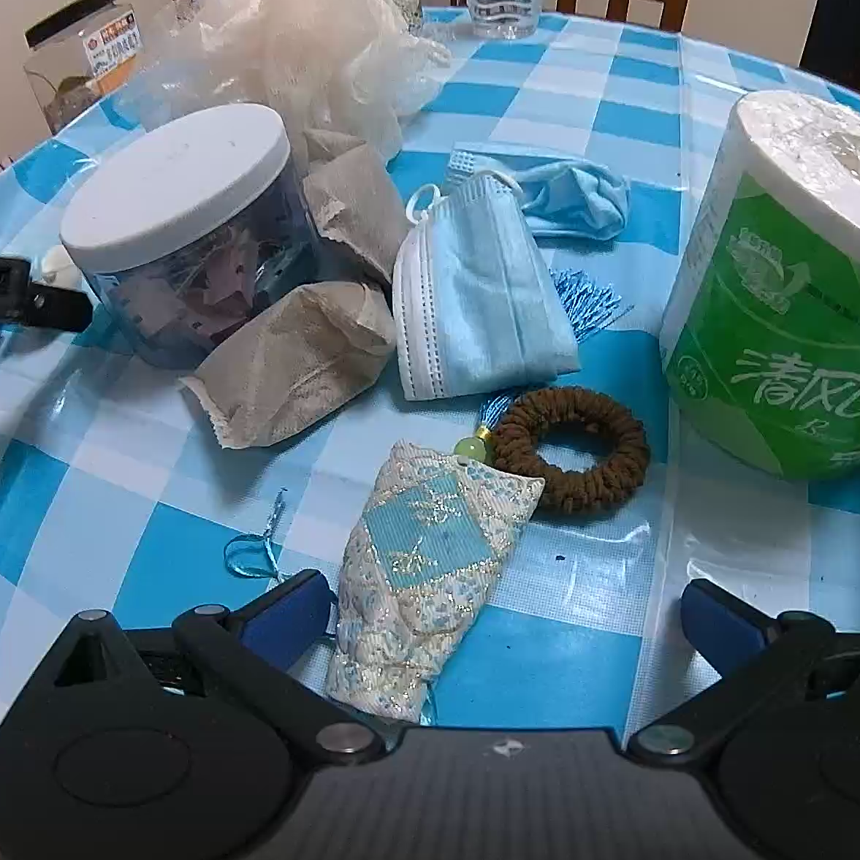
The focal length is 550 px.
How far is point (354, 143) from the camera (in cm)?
19.1
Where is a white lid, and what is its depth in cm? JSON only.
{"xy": [183, 179], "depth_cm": 14.5}
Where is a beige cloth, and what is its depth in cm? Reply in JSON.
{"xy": [305, 356], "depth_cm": 16.5}
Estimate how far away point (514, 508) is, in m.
0.147
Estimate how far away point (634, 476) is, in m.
0.158
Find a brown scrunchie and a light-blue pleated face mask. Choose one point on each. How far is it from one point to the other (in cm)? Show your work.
Brown scrunchie: pixel (572, 492), depth: about 15.5 cm
Light-blue pleated face mask: pixel (479, 317), depth: about 17.4 cm
Difference in the image plane: about 6.2 cm
Depth difference = 17.4 - 15.5 = 1.9 cm
Distance = sqrt(difference in the image plane^2 + depth difference^2) = sqrt(6.2^2 + 1.9^2) = 6.5 cm
